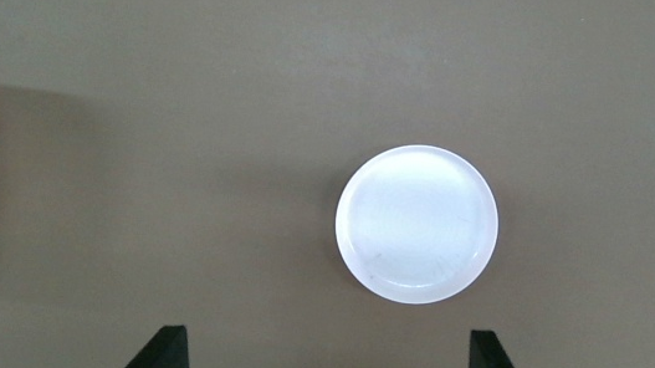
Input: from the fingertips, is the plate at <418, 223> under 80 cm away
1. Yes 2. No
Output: 1
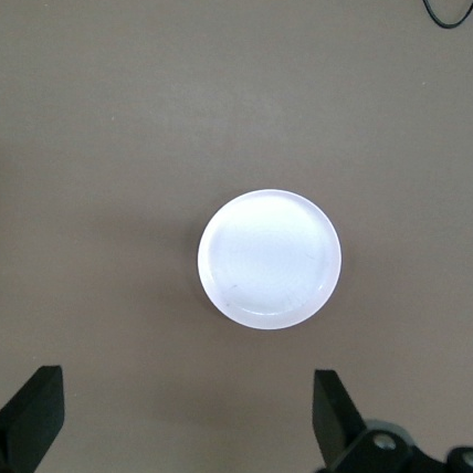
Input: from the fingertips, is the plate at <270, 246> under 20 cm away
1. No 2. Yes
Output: 1
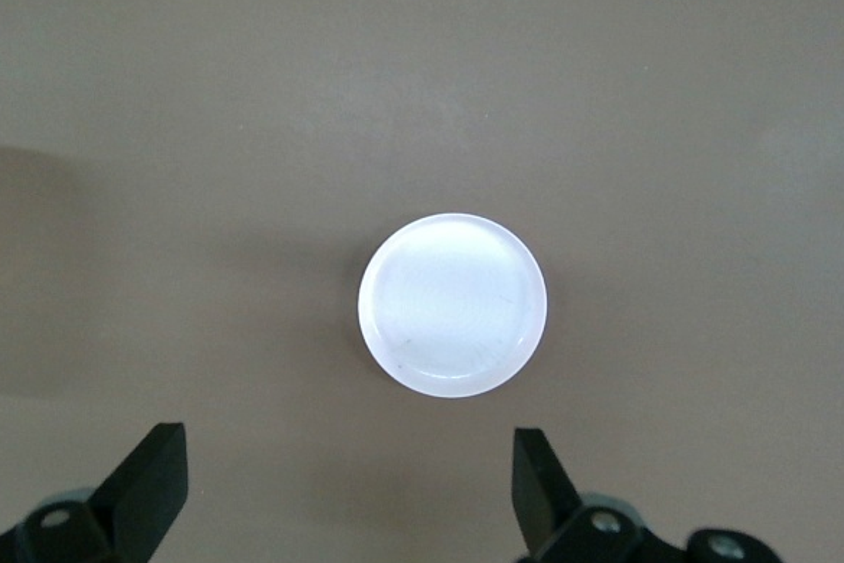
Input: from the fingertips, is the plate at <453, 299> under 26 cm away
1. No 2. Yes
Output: 1
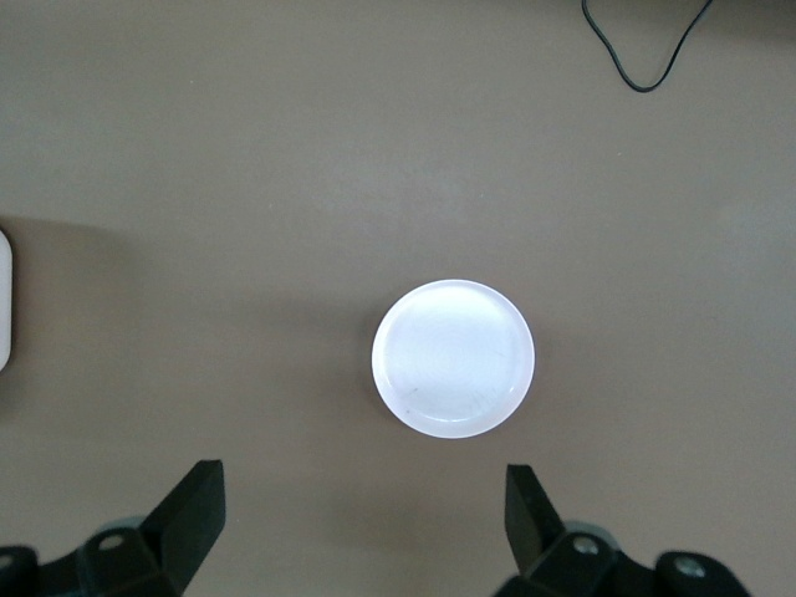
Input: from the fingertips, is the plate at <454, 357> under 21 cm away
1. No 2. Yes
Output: 1
